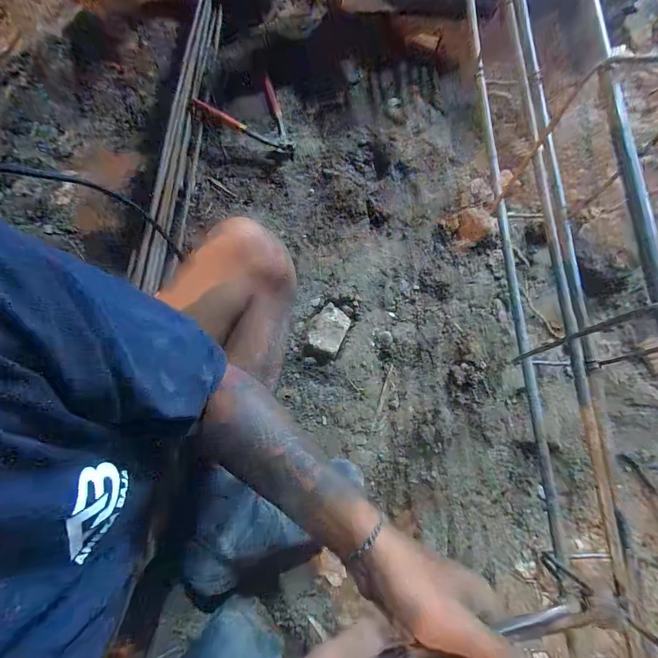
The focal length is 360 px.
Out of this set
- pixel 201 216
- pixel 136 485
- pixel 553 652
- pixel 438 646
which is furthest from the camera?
pixel 201 216

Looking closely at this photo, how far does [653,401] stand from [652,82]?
1.949 feet

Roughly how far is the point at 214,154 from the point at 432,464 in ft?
2.31

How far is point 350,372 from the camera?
0.59 meters

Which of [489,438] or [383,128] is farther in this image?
[383,128]

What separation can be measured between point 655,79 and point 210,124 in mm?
847

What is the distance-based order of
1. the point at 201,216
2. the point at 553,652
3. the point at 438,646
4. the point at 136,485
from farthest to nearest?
the point at 201,216 > the point at 553,652 > the point at 136,485 > the point at 438,646

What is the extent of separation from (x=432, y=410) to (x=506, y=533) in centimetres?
19.9

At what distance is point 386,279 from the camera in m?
0.64

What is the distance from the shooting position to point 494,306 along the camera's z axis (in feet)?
2.03

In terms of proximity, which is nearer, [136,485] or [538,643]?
[136,485]

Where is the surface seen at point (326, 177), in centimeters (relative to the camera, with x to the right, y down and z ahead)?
(-0.5, -28.4, 68.5)

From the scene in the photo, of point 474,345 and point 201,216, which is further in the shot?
point 201,216

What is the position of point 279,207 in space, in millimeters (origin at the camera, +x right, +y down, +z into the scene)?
(-92, -229, 686)

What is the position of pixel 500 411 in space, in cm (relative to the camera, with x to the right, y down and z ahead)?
(26.2, 12.5, 55.8)

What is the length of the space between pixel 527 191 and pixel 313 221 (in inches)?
16.25

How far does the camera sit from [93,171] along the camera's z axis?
2.410ft

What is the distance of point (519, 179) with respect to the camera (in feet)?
2.29

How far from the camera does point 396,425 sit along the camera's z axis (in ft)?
1.90

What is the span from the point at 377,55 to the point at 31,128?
0.76 metres

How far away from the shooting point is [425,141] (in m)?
0.68

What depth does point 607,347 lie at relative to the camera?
59.7 centimetres

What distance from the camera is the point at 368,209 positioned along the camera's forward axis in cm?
67.1
